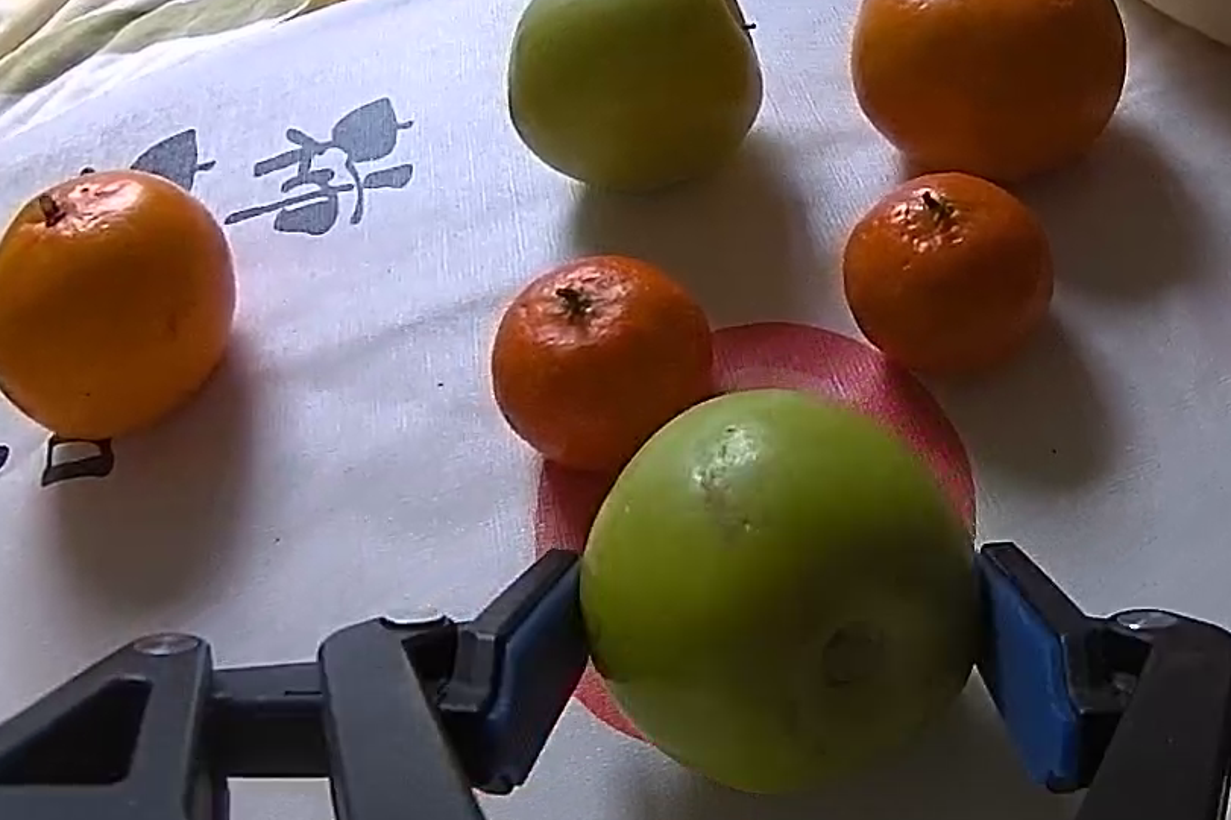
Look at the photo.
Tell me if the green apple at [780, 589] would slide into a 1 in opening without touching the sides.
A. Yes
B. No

B.

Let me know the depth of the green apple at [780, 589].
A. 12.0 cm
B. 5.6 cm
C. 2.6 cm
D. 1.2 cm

A.

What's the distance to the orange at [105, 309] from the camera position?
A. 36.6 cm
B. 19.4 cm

B.

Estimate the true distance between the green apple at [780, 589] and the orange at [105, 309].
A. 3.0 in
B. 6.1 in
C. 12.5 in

B.

